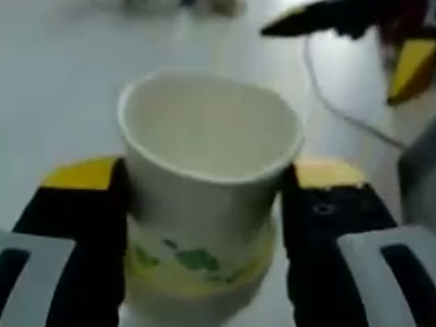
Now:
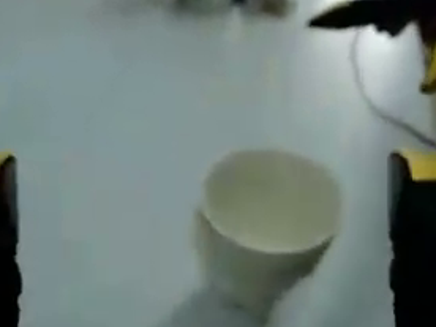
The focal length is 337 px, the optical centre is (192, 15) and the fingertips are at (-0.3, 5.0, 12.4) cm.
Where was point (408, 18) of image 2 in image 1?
[368, 22]
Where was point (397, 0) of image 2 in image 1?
[356, 1]
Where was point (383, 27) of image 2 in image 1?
[343, 31]
